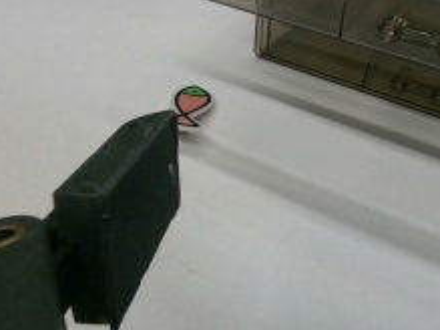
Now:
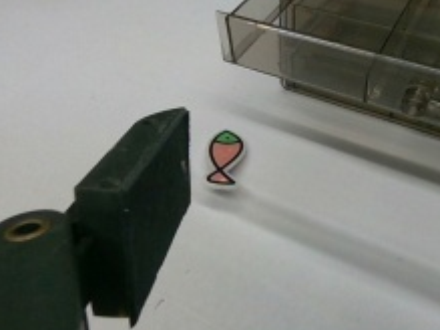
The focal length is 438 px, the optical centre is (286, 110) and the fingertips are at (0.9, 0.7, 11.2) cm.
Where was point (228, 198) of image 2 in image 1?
[190, 144]
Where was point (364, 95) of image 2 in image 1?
[339, 31]
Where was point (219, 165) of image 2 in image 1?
[184, 111]
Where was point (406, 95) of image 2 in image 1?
[381, 23]
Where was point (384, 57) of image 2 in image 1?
out of view
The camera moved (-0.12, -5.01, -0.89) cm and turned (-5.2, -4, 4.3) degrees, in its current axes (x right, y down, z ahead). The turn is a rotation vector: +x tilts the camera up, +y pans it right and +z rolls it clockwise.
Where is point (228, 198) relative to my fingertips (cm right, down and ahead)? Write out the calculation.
Same point in image 1: (190, 144)
Lens distortion: small
Without the rotation = (190, 144) rotated by (5.2, 4, -4.3) degrees = (223, 110)
Shift in y = 110 - 198 = -88 px
Pixels from centre = 110 - 110 = 0 px
Depth = (focal length * move down - pixels from centre * move ahead) / shift = (438 * (-5.01) - 0 * (-0.89)) / (-88) = (-2194.38 - 0) / (-88) = -2194.38 / (-88) = 24.9 cm
Right of the camera = (x - centre x) * depth / focal length = (228 - 286) * 24.9 / 438 = -3.3 cm
Down from the camera = (y - centre y) * depth / focal length = (198 - 110) * 24.9 / 438 = 5.0 cm
From the fingertips = (right, down, depth) - fingertips = (-3.3, 5.0, 24.9) - (0.9, 0.7, 11.2) = (-4.2, 4.3, 13.7) cm
Would the fingertips close on that exact spot? no
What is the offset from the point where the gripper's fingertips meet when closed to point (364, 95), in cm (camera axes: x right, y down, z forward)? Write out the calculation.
Same point in image 1: (339, 31)
Lens distortion: small
Without the rotation = (339, 31) rotated by (5.2, 4, -4.3) degrees = (364, -17)
Shift in y = -17 - 95 = -112 px
Pixels from centre = -17 - 110 = -127 px
Depth = (focal length * move down - pixels from centre * move ahead) / shift = (438 * (-5.01) - (-127) * (-0.89)) / (-112) = (-2194.38 - 113.03) / (-112) = -2307.41 / (-112) = 20.6 cm
Right of the camera = (x - centre x) * depth / focal length = (364 - 286) * 20.6 / 438 = 3.7 cm
Down from the camera = (y - centre y) * depth / focal length = (95 - 110) * 20.6 / 438 = -0.7 cm
From the fingertips = (right, down, depth) - fingertips = (3.7, -0.7, 20.6) - (0.9, 0.7, 11.2) = (2.8, -1.4, 9.4) cm
Would the fingertips close on that exact spot? no
